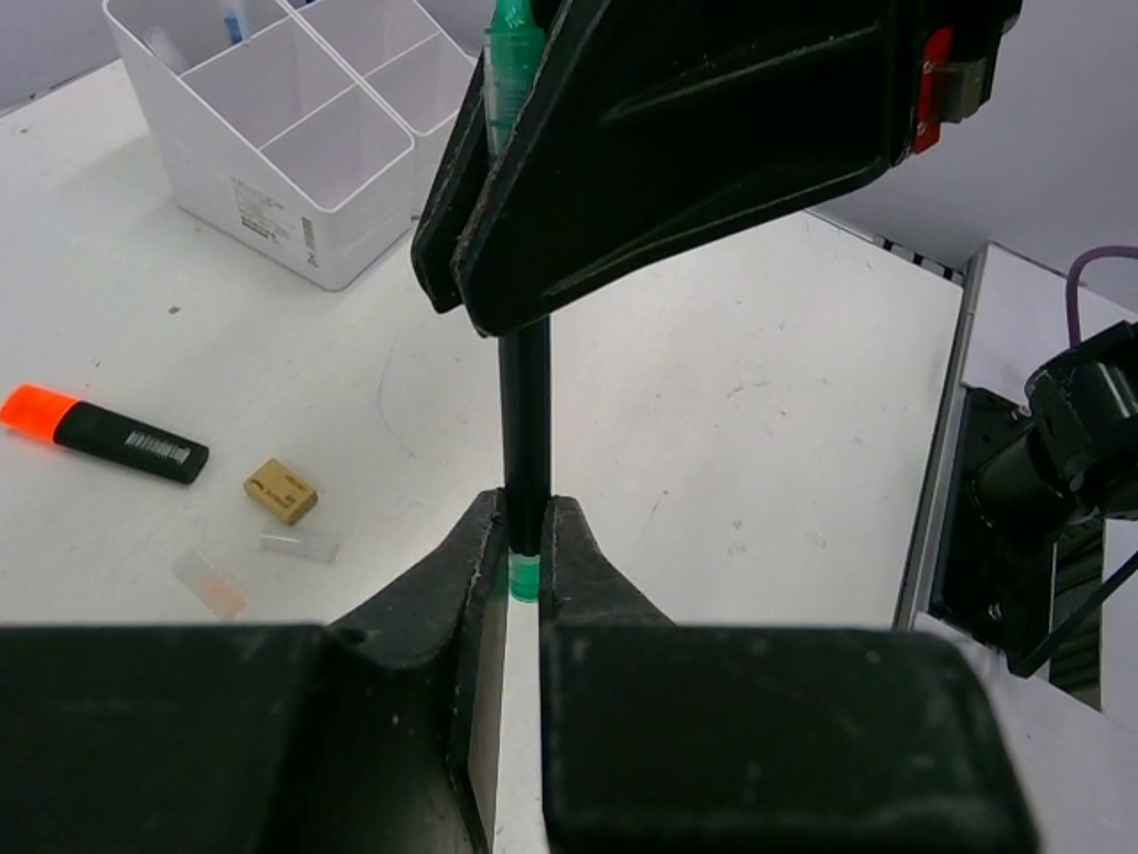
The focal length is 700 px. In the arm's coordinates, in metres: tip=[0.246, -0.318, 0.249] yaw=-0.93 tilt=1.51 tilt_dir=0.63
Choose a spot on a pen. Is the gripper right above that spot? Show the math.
Pen: pixel (525, 445)
Spot straight below the gripper: (530, 512)
Gap right in the picture ≈ -0.004 m
Gap up in the picture ≈ 0.003 m
Picture right, in the arm's axes = (cos(yaw), sin(yaw)) = (cos(-0.93), sin(-0.93)) = (0.598, -0.802)
Picture up, in the arm's axes = (-sin(yaw), cos(yaw)) = (0.802, 0.598)
Move = gap right × picture right + gap up × picture up = -0.004 × (0.598, -0.802) + 0.003 × (0.802, 0.598) = (0.000, 0.005) m
Target = tip + move = (0.246, -0.318) + (0.000, 0.005) = (0.246, -0.313) m
Distance to move = √(0.000² + 0.005²) = 0.005 m
Lined up (within 0.02 m)? 0.005 < 0.02, so yes
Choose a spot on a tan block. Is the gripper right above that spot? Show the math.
Tan block: pixel (281, 488)
Spot straight below the gripper: (530, 512)
Gap right in the picture ≈ -0.105 m
Gap up in the picture ≈ 0.122 m
Picture right, in the arm's axes = (cos(yaw), sin(yaw)) = (cos(-0.93), sin(-0.93)) = (0.598, -0.802)
Picture up, in the arm's axes = (-sin(yaw), cos(yaw)) = (0.802, 0.598)
Move = gap right × picture right + gap up × picture up = -0.105 × (0.598, -0.802) + 0.122 × (0.802, 0.598) = (0.035, 0.157) m
Target = tip + move = (0.246, -0.318) + (0.035, 0.157) = (0.281, -0.161) m
Distance to move = √(0.035² + 0.157²) = 0.161 m
Lined up (within 0.02 m)? 0.161 ≥ 0.02, so no
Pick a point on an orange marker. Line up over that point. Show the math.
Orange marker: pixel (107, 431)
Spot straight below the gripper: (530, 512)
Gap right in the picture ≈ -0.201 m
Gap up in the picture ≈ 0.144 m
Picture right, in the arm's axes = (cos(yaw), sin(yaw)) = (cos(-0.93), sin(-0.93)) = (0.598, -0.802)
Picture up, in the arm's axes = (-sin(yaw), cos(yaw)) = (0.802, 0.598)
Move = gap right × picture right + gap up × picture up = -0.201 × (0.598, -0.802) + 0.144 × (0.802, 0.598) = (-0.005, 0.247) m
Target = tip + move = (0.246, -0.318) + (-0.005, 0.247) = (0.241, -0.071) m
Distance to move = √((-0.005)² + 0.247²) = 0.247 m
Lined up already (within 0.02 m)? 0.247 ≥ 0.02, so no
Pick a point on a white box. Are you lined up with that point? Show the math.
White box: pixel (299, 228)
Spot straight below the gripper: (530, 512)
Gap right in the picture ≈ -0.125 m
Gap up in the picture ≈ 0.281 m
Picture right, in the arm's axes = (cos(yaw), sin(yaw)) = (cos(-0.93), sin(-0.93)) = (0.598, -0.802)
Picture up, in the arm's axes = (-sin(yaw), cos(yaw)) = (0.802, 0.598)
Move = gap right × picture right + gap up × picture up = -0.125 × (0.598, -0.802) + 0.281 × (0.802, 0.598) = (0.151, 0.268) m
Target = tip + move = (0.246, -0.318) + (0.151, 0.268) = (0.397, -0.050) m
Distance to move = √(0.151² + 0.268²) = 0.308 m
Lined up (within 0.02 m)? 0.308 ≥ 0.02, so no
